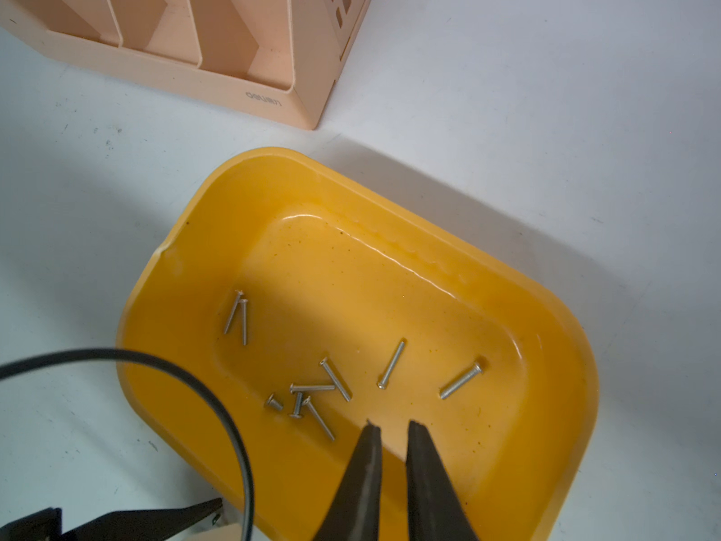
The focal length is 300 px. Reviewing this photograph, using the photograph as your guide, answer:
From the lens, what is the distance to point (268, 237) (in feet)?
0.823

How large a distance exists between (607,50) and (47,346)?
1.674 ft

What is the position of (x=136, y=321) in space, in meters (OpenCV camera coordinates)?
(-0.130, 0.028, 0.190)

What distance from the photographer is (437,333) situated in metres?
0.210

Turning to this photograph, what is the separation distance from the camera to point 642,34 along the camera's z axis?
8.64 inches

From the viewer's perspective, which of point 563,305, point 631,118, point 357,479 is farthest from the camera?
point 631,118

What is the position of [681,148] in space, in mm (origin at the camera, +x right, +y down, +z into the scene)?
(233, -83, 199)

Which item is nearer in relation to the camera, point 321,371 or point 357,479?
point 357,479

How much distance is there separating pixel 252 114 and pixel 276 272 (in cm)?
13.7

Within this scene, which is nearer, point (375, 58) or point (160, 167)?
point (375, 58)

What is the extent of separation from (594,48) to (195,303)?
0.360 meters

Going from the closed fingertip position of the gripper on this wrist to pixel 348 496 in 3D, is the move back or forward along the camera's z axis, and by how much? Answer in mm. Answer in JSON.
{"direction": "back", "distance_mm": 28}

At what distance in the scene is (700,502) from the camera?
0.536ft

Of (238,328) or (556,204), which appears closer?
(556,204)

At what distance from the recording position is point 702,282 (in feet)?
0.596

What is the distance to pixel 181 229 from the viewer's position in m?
0.204

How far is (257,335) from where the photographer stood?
23.7 cm

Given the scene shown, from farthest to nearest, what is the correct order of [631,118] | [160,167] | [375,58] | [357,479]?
[160,167]
[375,58]
[631,118]
[357,479]

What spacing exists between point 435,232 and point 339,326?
0.336ft

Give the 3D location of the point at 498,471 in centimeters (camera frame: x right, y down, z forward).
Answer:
(8.7, 11.6, 18.2)

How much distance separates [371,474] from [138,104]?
372mm

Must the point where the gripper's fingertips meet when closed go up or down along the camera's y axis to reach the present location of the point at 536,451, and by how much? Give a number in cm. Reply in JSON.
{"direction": "down", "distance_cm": 4.1}

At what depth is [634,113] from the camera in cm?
21.0

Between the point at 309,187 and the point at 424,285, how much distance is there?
4.05 inches

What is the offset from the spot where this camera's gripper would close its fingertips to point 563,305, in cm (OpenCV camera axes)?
(9.0, -3.4, 4.5)

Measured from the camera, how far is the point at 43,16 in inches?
10.96

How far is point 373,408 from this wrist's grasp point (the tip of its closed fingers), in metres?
0.121
